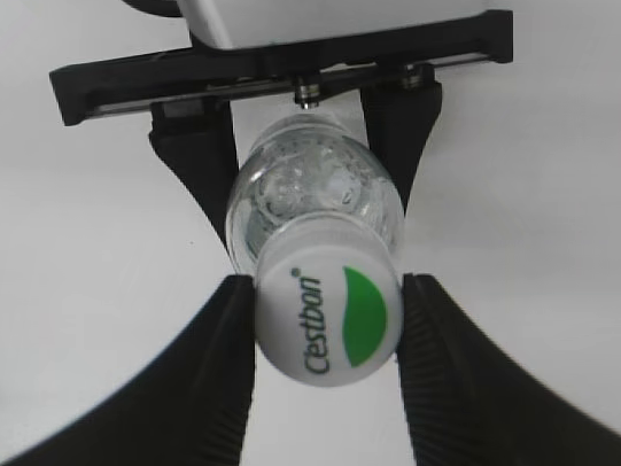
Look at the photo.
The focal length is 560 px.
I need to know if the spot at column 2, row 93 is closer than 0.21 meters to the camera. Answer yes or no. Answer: no
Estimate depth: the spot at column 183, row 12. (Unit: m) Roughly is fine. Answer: about 0.12 meters
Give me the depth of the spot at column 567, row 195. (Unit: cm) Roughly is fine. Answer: about 29 centimeters
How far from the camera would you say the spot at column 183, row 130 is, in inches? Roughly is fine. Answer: about 8 inches
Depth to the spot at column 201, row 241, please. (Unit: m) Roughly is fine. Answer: about 0.30 meters
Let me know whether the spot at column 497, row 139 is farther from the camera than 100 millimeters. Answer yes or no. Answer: yes
